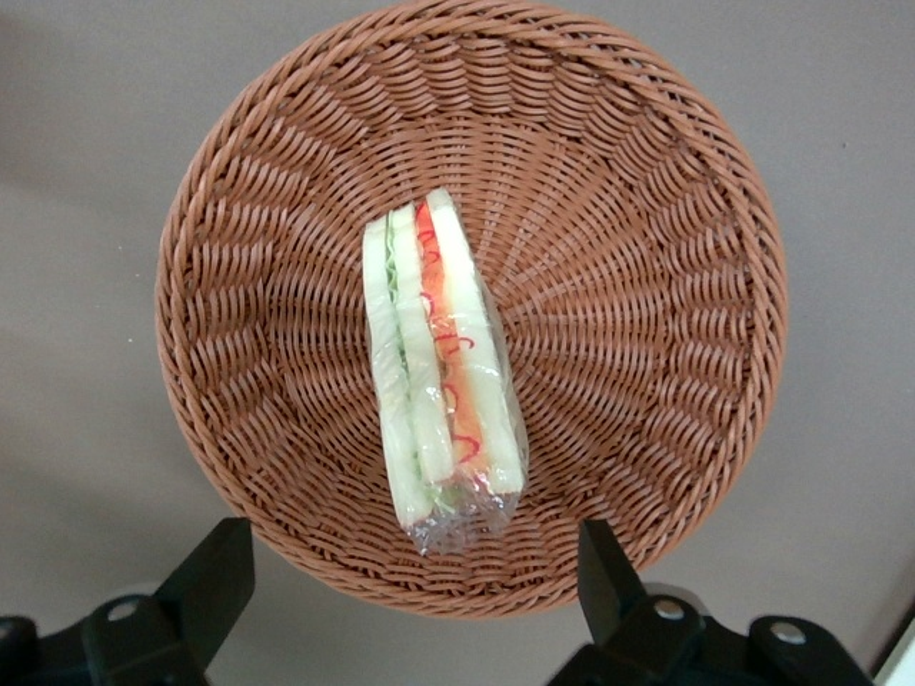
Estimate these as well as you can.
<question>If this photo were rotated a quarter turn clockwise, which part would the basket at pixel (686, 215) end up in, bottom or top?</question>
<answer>bottom</answer>
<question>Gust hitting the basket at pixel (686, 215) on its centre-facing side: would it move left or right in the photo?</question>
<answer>right</answer>
